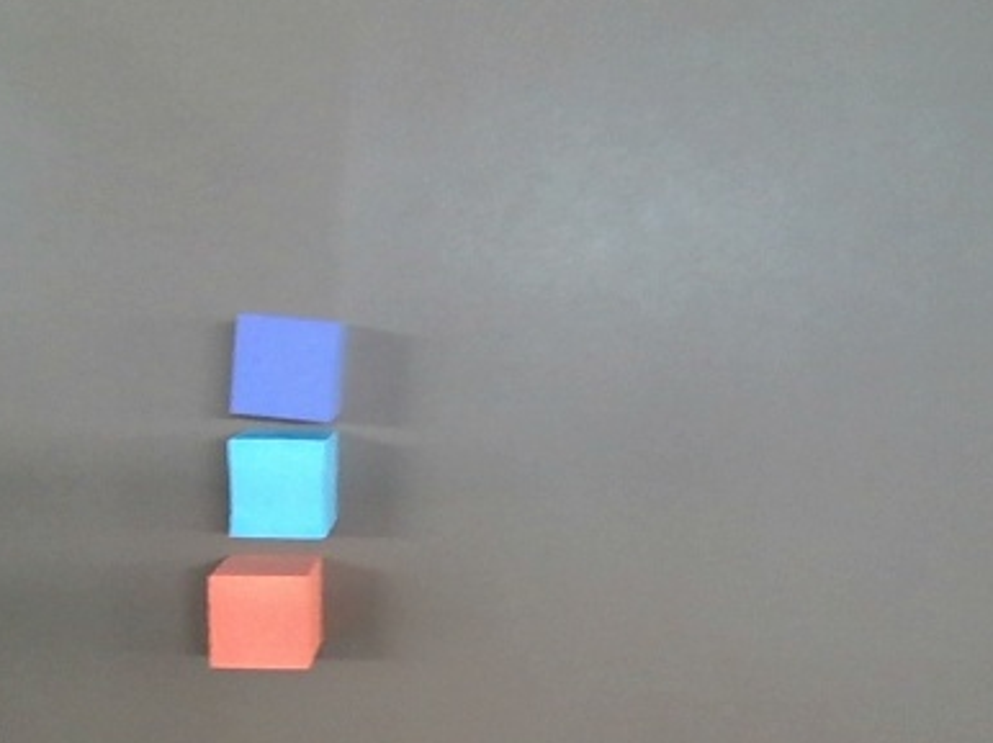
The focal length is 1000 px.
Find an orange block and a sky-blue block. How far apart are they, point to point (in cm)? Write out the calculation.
Orange block: pixel (266, 597), depth ≈ 62.5 cm
Sky-blue block: pixel (284, 469), depth ≈ 60.8 cm
Gap across the image ≈ 8.2 cm
Depth gap = 62.5 - 60.8 = 1.7 cm
Straight-line distance = sqrt(gap across the image^2 + depth gap^2) = sqrt(8.2^2 + 1.7^2) = 8.4 cm
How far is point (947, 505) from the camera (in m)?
0.68
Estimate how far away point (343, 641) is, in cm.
69.4
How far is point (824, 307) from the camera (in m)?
0.66
